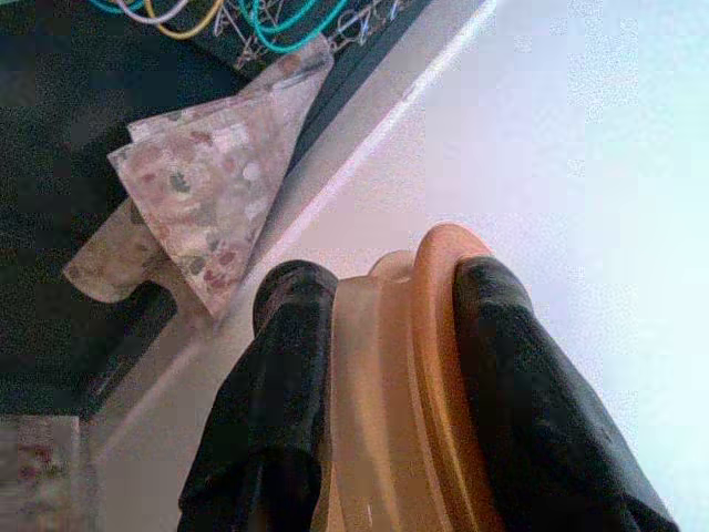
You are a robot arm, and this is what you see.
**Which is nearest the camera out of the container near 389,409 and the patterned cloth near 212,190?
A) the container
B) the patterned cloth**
A)

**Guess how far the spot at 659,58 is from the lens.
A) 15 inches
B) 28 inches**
A)

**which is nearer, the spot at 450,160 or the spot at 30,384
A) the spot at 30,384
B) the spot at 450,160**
B)

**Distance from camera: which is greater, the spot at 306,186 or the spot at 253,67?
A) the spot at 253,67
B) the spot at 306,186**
B)

